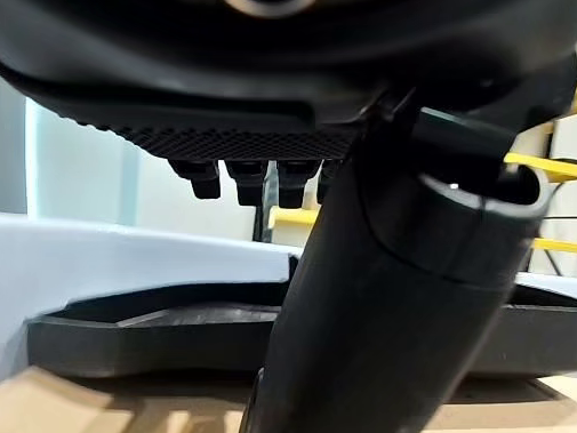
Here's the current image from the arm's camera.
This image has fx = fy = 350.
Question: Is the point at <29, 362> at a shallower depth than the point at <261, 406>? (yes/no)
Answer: No.

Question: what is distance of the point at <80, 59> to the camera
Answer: 5.4 centimeters.

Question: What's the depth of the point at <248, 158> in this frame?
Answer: 8.9 centimeters.

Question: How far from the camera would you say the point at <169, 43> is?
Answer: 5.4 centimeters.

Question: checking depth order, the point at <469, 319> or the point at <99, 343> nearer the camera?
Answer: The point at <469, 319>.

